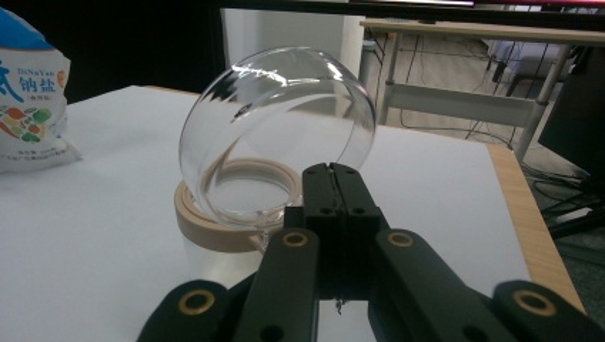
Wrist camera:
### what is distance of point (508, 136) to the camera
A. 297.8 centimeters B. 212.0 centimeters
B.

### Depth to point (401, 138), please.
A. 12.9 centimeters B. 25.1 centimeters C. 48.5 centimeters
C.

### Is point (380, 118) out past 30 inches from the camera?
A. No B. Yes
B.

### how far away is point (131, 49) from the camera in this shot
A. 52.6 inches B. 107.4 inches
A.

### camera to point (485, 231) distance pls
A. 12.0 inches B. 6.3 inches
A.

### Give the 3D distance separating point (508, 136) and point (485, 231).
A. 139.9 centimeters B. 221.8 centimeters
B.

